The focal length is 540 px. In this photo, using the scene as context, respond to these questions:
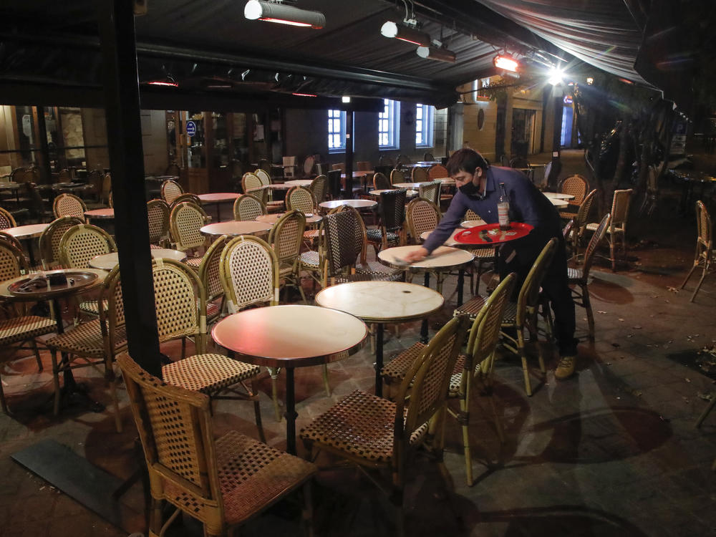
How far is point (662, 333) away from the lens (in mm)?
4730

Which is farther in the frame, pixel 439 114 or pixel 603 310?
pixel 439 114

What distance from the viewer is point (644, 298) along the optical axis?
18.7 ft

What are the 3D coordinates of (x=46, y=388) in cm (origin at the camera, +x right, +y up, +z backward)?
(-212, -81, -366)

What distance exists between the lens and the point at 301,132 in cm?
1438

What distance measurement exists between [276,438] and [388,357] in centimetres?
132

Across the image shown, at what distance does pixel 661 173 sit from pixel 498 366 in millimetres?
9049

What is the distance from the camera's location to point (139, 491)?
2613 millimetres

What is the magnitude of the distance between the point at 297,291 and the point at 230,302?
8.27 ft

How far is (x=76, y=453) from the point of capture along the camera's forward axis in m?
2.92

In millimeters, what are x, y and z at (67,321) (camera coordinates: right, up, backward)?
(-2609, -479, -4848)

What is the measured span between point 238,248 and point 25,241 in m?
5.97

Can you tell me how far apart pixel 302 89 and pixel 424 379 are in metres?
5.73

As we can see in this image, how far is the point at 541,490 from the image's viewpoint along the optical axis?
8.68 ft

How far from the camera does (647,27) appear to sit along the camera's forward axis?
10.6 feet

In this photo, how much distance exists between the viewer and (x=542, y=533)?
237 cm

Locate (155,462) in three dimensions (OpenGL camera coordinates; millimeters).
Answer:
(-688, -656, -1827)

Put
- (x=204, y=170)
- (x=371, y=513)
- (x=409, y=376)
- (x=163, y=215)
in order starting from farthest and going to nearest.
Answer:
(x=204, y=170) → (x=163, y=215) → (x=371, y=513) → (x=409, y=376)

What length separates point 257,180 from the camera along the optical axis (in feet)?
29.3

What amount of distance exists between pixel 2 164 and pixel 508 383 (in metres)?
12.0

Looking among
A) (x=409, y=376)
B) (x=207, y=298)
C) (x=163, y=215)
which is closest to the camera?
(x=409, y=376)

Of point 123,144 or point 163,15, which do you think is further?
point 163,15
